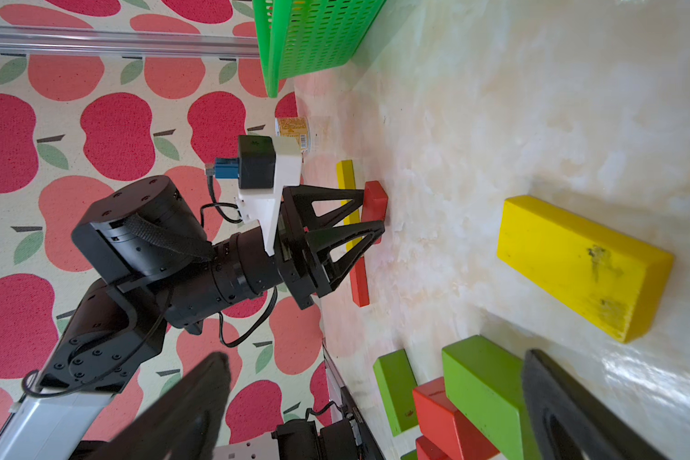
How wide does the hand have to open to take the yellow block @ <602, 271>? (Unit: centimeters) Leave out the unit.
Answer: 3.2
